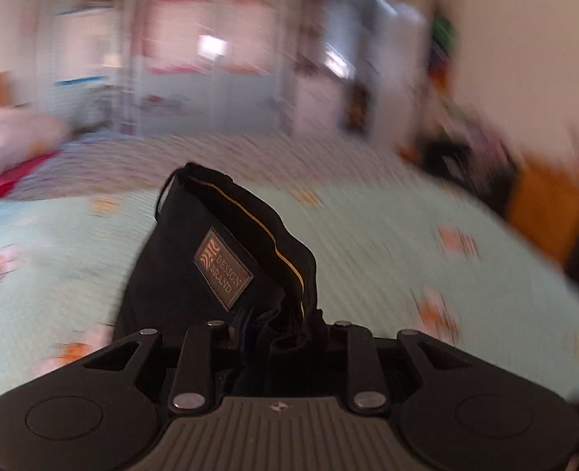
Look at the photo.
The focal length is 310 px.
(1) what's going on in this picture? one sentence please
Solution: a black gripper is at a dark fabric item with a patch on it, above a pale patterned bedspread in a blurry room.
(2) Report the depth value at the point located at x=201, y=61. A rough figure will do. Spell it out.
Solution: One thousand nine hundred twelve millimetres
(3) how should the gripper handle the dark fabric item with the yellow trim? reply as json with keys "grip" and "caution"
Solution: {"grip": "pinch a fold of the fabric gently but firmly", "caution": "it's soft and can change shape, so move slowly and don't let it slip or snag"}
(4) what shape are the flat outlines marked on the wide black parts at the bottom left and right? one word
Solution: oval
